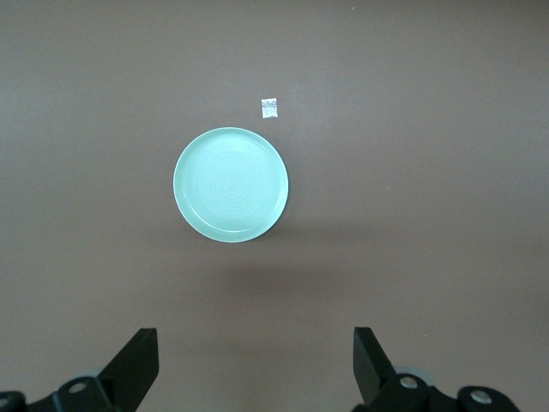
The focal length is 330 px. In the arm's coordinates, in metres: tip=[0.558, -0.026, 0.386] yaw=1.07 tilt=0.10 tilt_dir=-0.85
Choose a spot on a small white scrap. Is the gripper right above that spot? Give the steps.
Small white scrap: pixel (269, 107)
Spot straight below the gripper: (278, 206)
Offset right in the picture ≈ -0.012 m
Offset up in the picture ≈ 0.155 m
Picture right, in the arm's axes = (cos(yaw), sin(yaw)) = (cos(1.07), sin(1.07)) = (0.480, 0.877)
Picture up, in the arm's axes = (-sin(yaw), cos(yaw)) = (-0.877, 0.480)
Move = offset right × picture right + offset up × picture up = -0.012 × (0.480, 0.877) + 0.155 × (-0.877, 0.480) = (-0.142, 0.064) m
Goal = tip + move = (0.558, -0.026) + (-0.142, 0.064) = (0.416, 0.038) m
Length of the move = √((-0.142)² + 0.064²) = 0.156 m
Lined up (within 0.02 m)? 0.156 ≥ 0.02, so no
